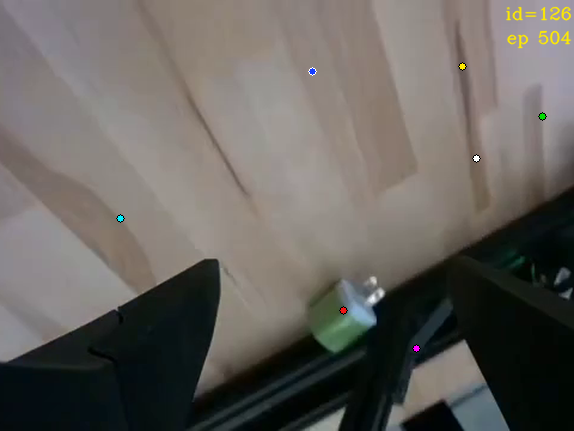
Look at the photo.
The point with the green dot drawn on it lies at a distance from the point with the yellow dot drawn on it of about 7.5 centimetres.
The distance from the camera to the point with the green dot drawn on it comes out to 23.3 centimetres.
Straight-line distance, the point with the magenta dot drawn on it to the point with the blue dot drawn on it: 18.4 centimetres.
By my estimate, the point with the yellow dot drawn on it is 20.3 centimetres from the camera.
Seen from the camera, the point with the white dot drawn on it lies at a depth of 23.7 centimetres.
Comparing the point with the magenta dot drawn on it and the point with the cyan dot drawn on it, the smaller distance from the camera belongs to the point with the cyan dot drawn on it.
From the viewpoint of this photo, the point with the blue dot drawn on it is 18.6 centimetres away.
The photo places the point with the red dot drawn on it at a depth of 24.2 centimetres.
